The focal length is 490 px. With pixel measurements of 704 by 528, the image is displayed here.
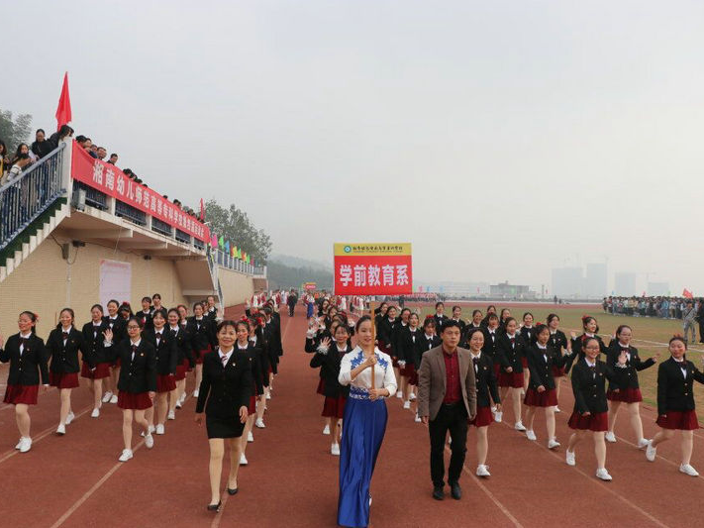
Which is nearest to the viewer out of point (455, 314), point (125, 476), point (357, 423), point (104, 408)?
point (357, 423)

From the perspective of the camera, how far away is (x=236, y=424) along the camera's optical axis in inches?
186

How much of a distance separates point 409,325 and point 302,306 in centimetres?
4170

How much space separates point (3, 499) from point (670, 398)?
734 cm

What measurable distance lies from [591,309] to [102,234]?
56.5m

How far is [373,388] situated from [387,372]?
24 cm

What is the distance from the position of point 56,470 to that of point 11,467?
556mm

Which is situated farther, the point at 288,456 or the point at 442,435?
the point at 288,456

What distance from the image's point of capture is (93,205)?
12.1 metres

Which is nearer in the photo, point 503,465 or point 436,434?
point 436,434

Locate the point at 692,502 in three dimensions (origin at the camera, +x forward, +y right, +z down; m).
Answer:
(5.17, 3.47, 2.43)

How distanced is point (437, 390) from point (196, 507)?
2.57 meters

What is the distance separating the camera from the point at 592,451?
670cm

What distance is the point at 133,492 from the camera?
193 inches

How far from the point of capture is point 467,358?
5.10m

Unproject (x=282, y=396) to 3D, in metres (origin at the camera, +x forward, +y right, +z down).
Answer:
(10.10, -1.43, 2.72)

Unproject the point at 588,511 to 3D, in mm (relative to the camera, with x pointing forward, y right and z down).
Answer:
(4841, 2271, 2381)

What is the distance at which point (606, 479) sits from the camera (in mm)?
5651

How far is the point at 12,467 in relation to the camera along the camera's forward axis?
549 centimetres

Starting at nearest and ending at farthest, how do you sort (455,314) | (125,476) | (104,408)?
1. (125,476)
2. (104,408)
3. (455,314)

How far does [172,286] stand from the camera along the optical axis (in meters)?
24.3

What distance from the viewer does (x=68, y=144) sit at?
33.7 ft

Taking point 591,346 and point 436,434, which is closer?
point 436,434
